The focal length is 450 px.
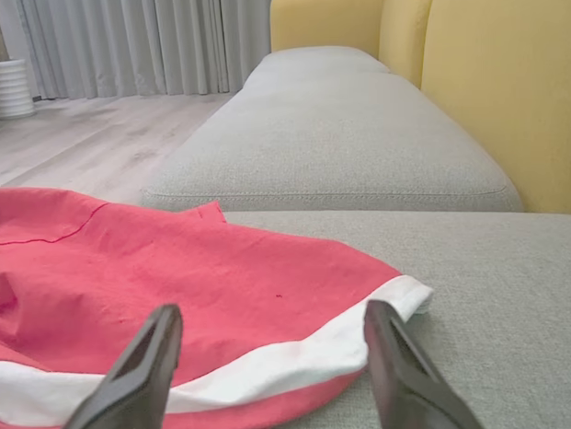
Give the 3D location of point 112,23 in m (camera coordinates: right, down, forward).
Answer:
(-1.356, -1.480, 3.705)

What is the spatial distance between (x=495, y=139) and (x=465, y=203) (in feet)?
0.92

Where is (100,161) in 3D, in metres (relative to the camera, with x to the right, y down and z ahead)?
(-0.850, -0.240, 2.095)

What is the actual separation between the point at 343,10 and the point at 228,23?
1.23m

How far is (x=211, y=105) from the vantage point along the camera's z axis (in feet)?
10.88

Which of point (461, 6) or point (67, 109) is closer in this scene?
point (461, 6)

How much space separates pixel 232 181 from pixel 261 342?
1.449ft

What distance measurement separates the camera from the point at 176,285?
0.891 feet

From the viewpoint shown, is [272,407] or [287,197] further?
[287,197]

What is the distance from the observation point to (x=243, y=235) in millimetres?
284

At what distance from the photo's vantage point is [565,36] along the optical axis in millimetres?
630

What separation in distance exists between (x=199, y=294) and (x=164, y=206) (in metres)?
0.40

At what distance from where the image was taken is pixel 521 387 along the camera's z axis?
22.0 cm

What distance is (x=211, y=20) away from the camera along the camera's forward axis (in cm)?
366.7

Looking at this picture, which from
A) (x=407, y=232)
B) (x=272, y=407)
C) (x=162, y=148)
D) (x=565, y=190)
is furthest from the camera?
(x=162, y=148)

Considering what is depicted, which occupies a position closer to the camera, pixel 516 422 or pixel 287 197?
pixel 516 422

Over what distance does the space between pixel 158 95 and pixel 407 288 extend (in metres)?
3.92

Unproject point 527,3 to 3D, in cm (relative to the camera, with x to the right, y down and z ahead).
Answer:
(37.6, -32.6, 76.4)

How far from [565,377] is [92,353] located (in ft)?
0.80

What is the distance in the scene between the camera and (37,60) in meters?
3.83

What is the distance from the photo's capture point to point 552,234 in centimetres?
39.8

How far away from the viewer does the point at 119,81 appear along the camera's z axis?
12.653 ft

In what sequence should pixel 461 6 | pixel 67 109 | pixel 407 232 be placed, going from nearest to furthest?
pixel 407 232 → pixel 461 6 → pixel 67 109
